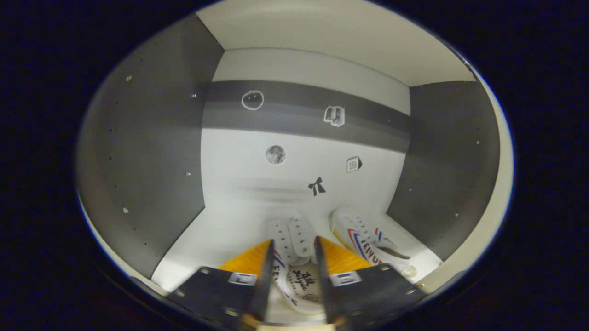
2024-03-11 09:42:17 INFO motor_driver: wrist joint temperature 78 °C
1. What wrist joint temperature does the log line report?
The log line reports a wrist joint temperature of 78 °C.
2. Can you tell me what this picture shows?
A wide-angle view shows a gripper with orange-yellow fingers reaching toward white shoes with red and blue markings inside a grey and white compartment with small stickers on it.
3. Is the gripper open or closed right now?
It is open.
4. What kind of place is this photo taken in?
It looks like the inside of a box-like compartment with white and dark grey panels.
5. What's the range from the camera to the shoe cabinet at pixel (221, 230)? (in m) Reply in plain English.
0.243 meters, roughly.
